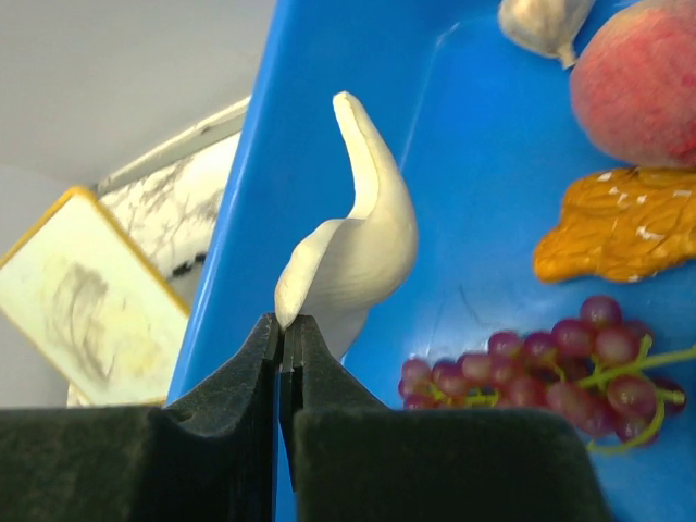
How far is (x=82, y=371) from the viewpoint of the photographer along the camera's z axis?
20.40 inches

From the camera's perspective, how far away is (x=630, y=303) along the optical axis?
0.249 m

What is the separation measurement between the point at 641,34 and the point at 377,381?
24.6 cm

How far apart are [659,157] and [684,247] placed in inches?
1.68

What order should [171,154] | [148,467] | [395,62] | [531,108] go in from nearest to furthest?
[148,467] < [531,108] < [395,62] < [171,154]

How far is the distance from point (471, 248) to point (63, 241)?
0.329 m

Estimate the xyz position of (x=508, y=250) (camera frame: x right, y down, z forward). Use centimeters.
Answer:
(9.7, -0.6, 29.6)

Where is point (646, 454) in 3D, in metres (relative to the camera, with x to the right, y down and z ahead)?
(0.141, 0.092, 0.232)

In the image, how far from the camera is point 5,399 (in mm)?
673

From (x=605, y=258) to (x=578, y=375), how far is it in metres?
0.060

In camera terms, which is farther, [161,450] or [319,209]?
[319,209]

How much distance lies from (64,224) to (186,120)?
25.6 centimetres

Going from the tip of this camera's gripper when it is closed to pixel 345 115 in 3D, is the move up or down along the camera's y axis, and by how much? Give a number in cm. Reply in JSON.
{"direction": "up", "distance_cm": 7.2}

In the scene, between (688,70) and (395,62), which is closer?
(688,70)

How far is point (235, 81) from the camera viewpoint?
1.619ft

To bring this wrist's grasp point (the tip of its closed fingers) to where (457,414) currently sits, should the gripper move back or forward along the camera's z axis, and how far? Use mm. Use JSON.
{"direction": "back", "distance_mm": 114}

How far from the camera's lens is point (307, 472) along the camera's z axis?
0.031 metres

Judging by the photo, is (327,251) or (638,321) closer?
(327,251)

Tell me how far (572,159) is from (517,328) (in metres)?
0.103

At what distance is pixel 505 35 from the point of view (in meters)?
0.321

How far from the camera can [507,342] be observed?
10.28 inches

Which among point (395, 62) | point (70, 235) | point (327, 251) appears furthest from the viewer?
point (70, 235)

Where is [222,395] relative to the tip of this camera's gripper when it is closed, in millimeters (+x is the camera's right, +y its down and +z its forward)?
(-3, 4, -67)

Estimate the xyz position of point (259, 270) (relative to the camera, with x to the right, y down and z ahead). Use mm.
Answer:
(-57, 6, 300)

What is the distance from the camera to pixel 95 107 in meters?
0.541

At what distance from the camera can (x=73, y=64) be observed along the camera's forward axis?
0.457m

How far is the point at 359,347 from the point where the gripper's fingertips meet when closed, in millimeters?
212
